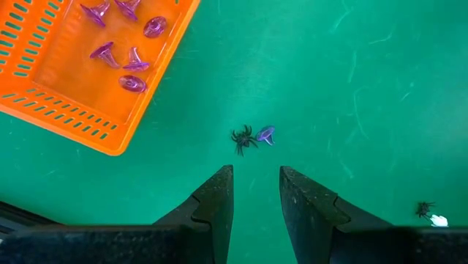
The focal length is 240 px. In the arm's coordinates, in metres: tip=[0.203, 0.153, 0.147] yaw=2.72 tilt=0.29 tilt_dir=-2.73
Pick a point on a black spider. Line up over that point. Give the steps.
Black spider: pixel (243, 138)
Going straight down, the gripper lands at: (218, 133)
Offset right in the image ≈ 0.027 m
Offset up in the image ≈ -0.007 m
Image right, in the arm's axes = (cos(yaw), sin(yaw)) = (cos(2.72), sin(2.72)) = (-0.912, 0.409)
Image up, in the arm's axes = (-sin(yaw), cos(yaw)) = (-0.409, -0.912)
Move = offset right · image right + offset up · image up = 0.027 · (-0.912, 0.409) + (-0.007) · (-0.409, -0.912) = (-0.022, 0.017) m
Goal = tip + move = (0.203, 0.153) + (-0.022, 0.017) = (0.181, 0.170) m
Length of the move = √((-0.022)² + 0.017²) = 0.028 m
Lined up to begin with (within 0.02 m)? 0.028 ≥ 0.02, so no
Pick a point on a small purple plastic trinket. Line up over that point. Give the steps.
Small purple plastic trinket: pixel (265, 134)
Going straight down, the gripper lands at: (218, 133)
Offset right in the image ≈ 0.054 m
Offset up in the image ≈ -0.002 m
Image right, in the arm's axes = (cos(yaw), sin(yaw)) = (cos(2.72), sin(2.72)) = (-0.912, 0.409)
Image up, in the arm's axes = (-sin(yaw), cos(yaw)) = (-0.409, -0.912)
Move = offset right · image right + offset up · image up = 0.054 · (-0.912, 0.409) + (-0.002) · (-0.409, -0.912) = (-0.048, 0.024) m
Goal = tip + move = (0.203, 0.153) + (-0.048, 0.024) = (0.155, 0.177) m
Length of the move = √((-0.048)² + 0.024²) = 0.054 m
Lined up to begin with (within 0.02 m)? 0.054 ≥ 0.02, so no
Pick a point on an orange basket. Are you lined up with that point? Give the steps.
Orange basket: pixel (62, 92)
Going straight down, the gripper lands at: (218, 133)
Offset right in the image ≈ -0.143 m
Offset up in the image ≈ 0.043 m
Image right, in the arm's axes = (cos(yaw), sin(yaw)) = (cos(2.72), sin(2.72)) = (-0.912, 0.409)
Image up, in the arm's axes = (-sin(yaw), cos(yaw)) = (-0.409, -0.912)
Move = offset right · image right + offset up · image up = -0.143 · (-0.912, 0.409) + 0.043 · (-0.409, -0.912) = (0.113, -0.098) m
Goal = tip + move = (0.203, 0.153) + (0.113, -0.098) = (0.316, 0.055) m
Length of the move = √(0.113² + (-0.098)²) = 0.150 m
Lined up (within 0.02 m)? 0.150 ≥ 0.02, so no
